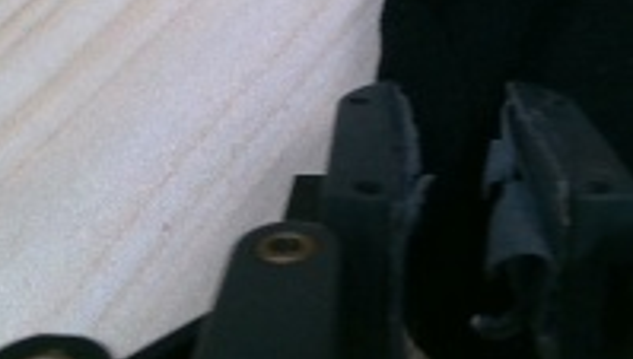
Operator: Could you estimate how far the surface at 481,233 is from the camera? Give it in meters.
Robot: about 0.093m
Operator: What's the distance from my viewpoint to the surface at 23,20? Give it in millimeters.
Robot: about 130mm
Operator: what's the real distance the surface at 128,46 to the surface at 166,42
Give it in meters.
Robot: about 0.007m
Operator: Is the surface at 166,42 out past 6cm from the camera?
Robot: yes
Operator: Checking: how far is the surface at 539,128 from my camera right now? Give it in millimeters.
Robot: about 84mm
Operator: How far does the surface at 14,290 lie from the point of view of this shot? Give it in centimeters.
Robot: about 11.7cm
